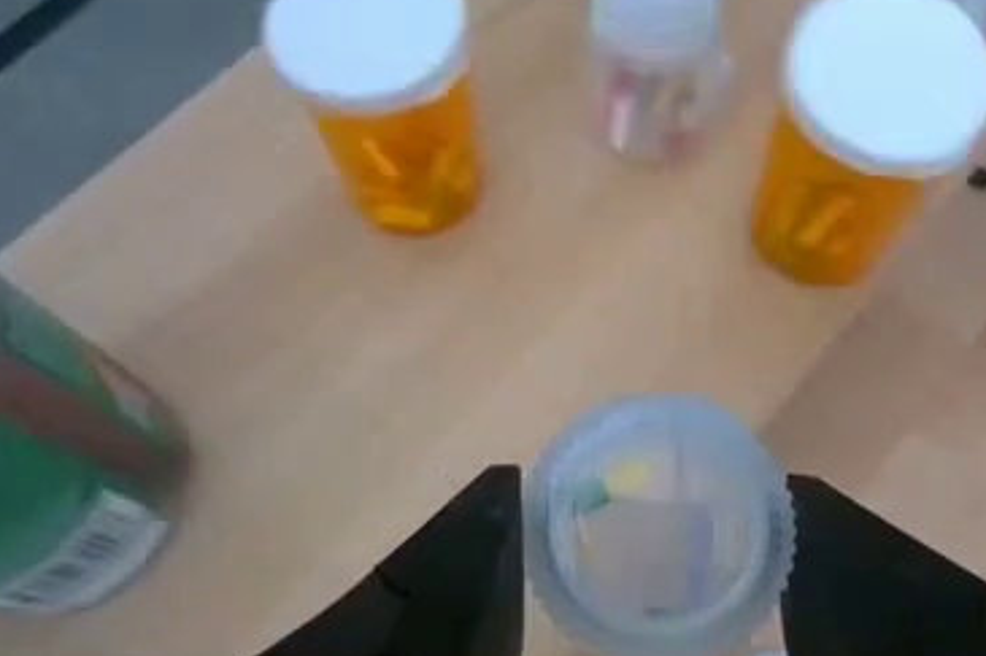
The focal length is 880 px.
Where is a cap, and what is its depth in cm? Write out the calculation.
Pixel: (366, 9)
Edge pixels: (263, 26), (463, 26)
Size in pixels = 463 - 263 = 200 px
Actual size: about 4.4 cm
Depth = focal length * actual size / size in pixels = 880 * 4.4 / 200 = 19.4 cm
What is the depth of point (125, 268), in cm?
25.3
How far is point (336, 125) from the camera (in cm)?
20.3
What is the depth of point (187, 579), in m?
0.220
